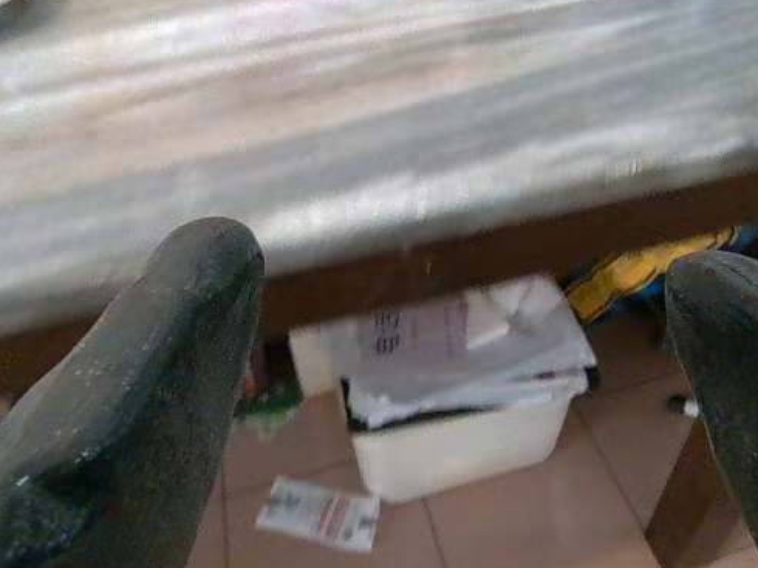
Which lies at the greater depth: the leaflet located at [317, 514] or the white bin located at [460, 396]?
It would be the leaflet.
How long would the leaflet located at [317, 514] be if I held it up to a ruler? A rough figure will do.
Looks like 15 cm.
